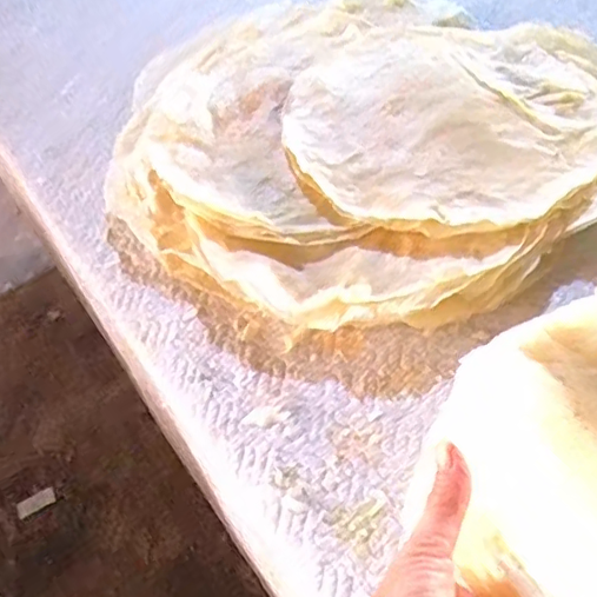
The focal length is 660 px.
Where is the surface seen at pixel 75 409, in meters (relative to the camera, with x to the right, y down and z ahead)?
(-0.563, 0.280, 1.712)

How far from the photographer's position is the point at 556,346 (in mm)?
473

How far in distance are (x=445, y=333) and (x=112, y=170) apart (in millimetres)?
488

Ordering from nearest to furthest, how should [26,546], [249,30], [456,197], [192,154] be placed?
[456,197] < [192,154] < [249,30] < [26,546]

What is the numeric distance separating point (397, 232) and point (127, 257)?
0.32 m

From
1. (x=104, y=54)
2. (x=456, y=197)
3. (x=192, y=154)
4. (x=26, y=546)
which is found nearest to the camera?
(x=456, y=197)

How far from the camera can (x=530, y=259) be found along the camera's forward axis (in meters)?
0.63

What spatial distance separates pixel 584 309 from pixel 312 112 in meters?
0.42

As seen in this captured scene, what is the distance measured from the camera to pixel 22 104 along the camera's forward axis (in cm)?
114.4

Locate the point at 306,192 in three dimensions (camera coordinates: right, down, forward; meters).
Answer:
(0.009, -0.115, 0.721)

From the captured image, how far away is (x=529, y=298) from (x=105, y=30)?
0.82 metres

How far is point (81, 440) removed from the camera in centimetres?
167.4

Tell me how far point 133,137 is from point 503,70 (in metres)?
0.48

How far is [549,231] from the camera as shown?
2.103ft

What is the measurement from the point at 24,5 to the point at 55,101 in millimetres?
153

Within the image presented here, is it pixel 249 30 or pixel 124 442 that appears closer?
pixel 249 30

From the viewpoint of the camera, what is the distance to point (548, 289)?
631 millimetres

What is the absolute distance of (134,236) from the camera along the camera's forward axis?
31.13 inches

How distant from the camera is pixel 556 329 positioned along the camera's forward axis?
479mm

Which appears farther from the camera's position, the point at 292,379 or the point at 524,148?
the point at 524,148

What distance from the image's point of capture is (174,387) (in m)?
0.65

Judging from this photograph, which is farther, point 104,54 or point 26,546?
point 26,546

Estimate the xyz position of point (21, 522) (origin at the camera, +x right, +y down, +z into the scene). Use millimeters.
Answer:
(-636, 515, 1565)
